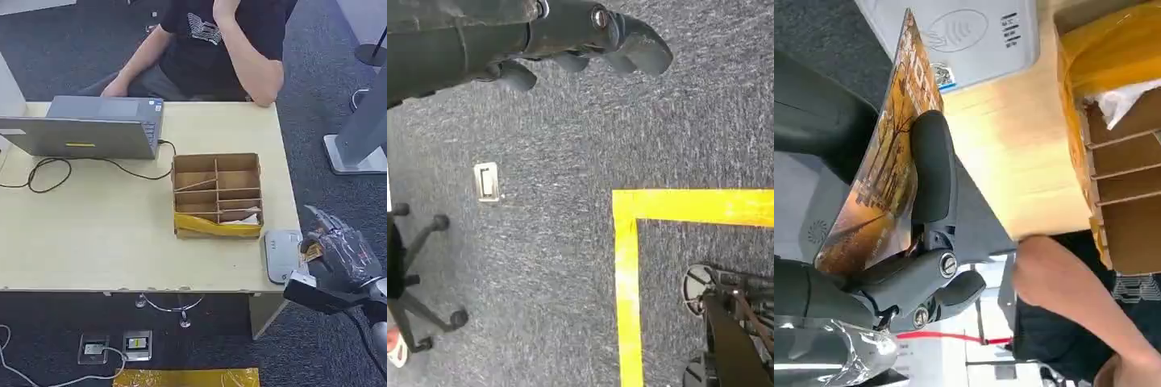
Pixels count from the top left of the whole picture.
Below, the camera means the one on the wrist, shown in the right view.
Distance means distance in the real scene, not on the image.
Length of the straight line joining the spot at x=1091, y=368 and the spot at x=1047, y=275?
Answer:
~32.2 centimeters
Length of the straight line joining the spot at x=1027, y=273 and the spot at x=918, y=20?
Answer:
~53.3 centimeters
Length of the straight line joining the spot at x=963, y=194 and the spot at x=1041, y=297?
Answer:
~168.2 centimeters
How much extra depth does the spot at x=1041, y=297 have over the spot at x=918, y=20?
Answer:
~46.7 centimeters
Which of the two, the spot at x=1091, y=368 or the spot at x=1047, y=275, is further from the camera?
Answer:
The spot at x=1091, y=368
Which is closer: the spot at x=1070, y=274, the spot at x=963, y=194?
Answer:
The spot at x=1070, y=274
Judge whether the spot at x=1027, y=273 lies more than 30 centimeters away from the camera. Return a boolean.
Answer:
True
